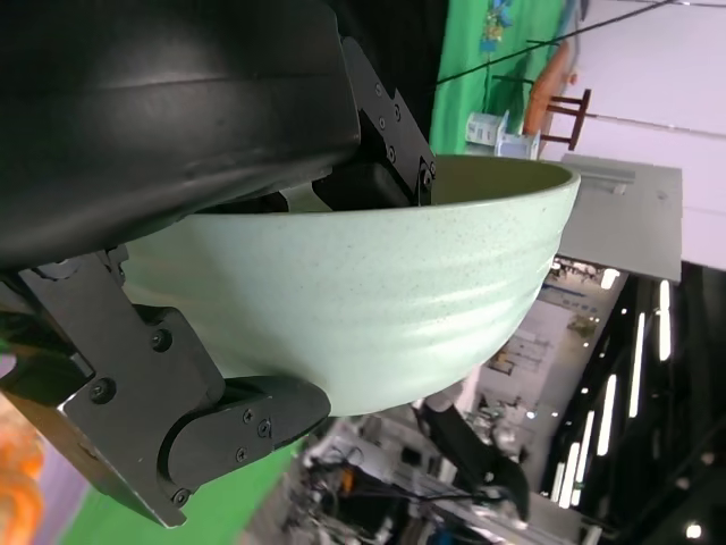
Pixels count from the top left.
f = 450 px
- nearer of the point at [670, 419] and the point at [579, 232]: the point at [579, 232]
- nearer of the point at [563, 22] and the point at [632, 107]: the point at [563, 22]
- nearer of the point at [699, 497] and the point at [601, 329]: the point at [699, 497]
